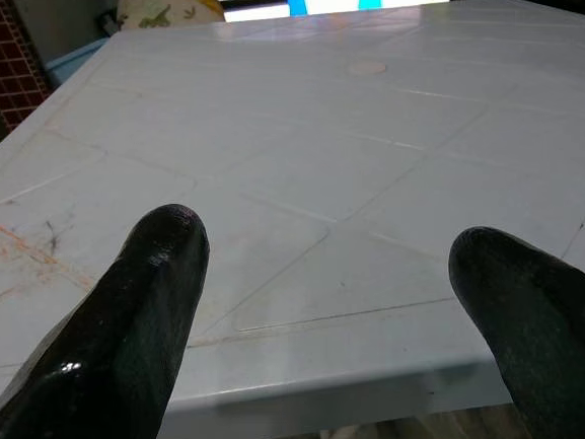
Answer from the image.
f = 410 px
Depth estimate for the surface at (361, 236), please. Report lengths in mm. The camera is 242 mm from the surface at (361, 236).
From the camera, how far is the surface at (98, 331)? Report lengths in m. 0.060 m from the camera.
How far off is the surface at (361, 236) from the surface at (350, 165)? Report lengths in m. Estimated: 0.084 m.
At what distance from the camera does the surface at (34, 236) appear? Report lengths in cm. The surface at (34, 236) sits about 28.2 cm away.
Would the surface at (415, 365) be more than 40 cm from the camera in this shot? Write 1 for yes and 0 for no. 0
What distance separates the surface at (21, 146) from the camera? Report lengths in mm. 406 mm.
